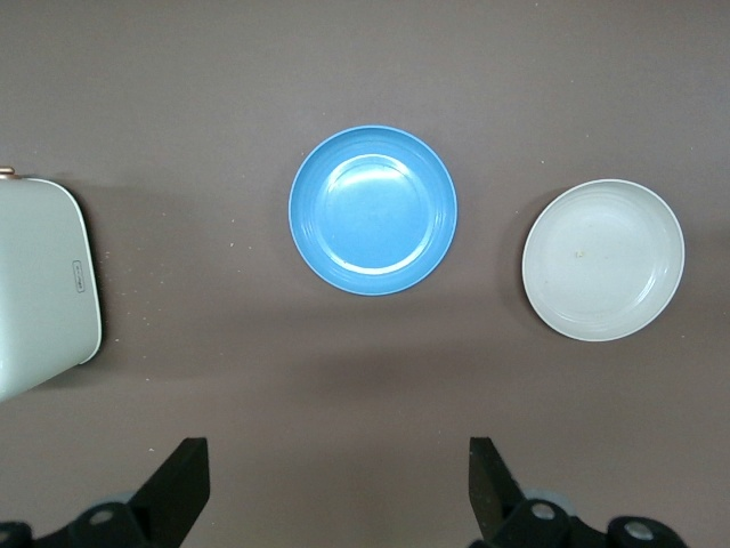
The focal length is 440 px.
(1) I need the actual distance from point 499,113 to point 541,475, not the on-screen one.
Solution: 48.3 centimetres
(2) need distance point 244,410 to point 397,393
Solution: 20.5 centimetres
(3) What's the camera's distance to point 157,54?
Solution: 51.7 centimetres
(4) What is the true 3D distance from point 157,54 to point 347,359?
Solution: 43.5 centimetres
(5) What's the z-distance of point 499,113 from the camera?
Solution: 53.0 centimetres
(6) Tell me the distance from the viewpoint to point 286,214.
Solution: 54.8 centimetres
